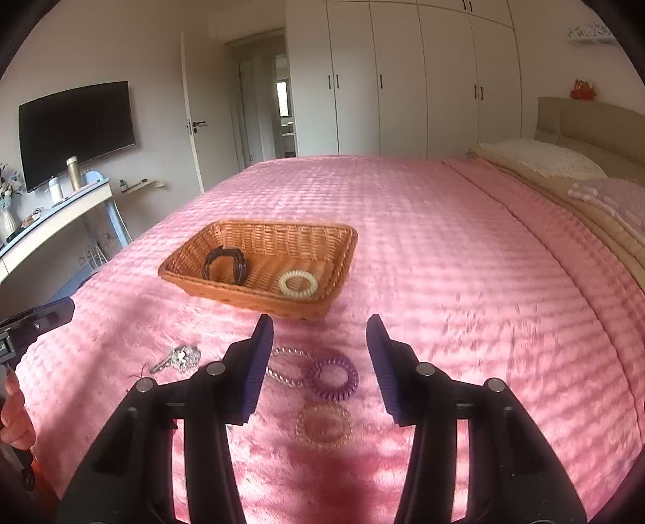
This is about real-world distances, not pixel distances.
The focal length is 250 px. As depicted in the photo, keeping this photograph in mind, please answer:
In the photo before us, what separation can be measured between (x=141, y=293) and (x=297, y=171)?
2.763 feet

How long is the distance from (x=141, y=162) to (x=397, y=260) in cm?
204.5

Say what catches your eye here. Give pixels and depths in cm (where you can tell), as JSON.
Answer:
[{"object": "pink bedspread", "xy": [463, 262], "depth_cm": 39.6}, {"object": "wall TV", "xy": [76, 131]}, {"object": "cream spiral hair tie", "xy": [298, 284]}, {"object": "wicker basket", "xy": [343, 250]}, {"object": "clear spiral tie", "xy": [286, 367]}, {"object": "dark bracelet", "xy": [225, 265]}]

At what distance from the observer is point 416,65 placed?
143.4 cm

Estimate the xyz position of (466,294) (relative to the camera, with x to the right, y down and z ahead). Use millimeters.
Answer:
(219, 49, 328)

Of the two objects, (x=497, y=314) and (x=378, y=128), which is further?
(x=378, y=128)

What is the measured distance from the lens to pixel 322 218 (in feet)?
1.897

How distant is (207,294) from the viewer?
33.3 cm

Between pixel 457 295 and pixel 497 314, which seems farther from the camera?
pixel 457 295

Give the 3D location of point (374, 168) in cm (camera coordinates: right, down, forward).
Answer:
(23.3, -41.5, 103.0)

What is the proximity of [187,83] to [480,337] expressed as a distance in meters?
2.630

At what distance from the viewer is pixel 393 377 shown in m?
0.076

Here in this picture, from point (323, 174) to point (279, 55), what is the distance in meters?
3.563

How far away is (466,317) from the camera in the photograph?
0.291m

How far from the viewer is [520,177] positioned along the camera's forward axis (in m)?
0.751

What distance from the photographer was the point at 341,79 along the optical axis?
1625mm

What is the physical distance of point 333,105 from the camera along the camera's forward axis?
1.760 meters

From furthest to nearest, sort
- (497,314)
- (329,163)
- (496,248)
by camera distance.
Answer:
(329,163), (496,248), (497,314)
